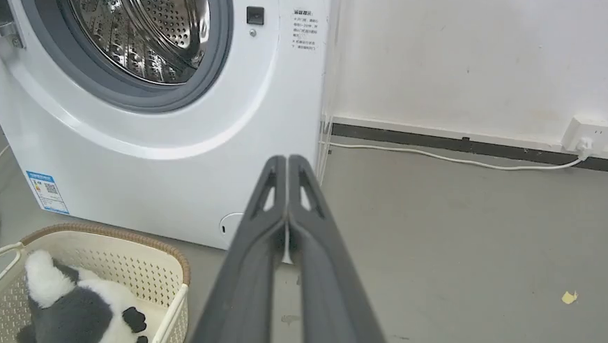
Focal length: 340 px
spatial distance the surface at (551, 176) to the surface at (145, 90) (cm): 107
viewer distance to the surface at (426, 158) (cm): 104
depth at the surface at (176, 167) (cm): 57
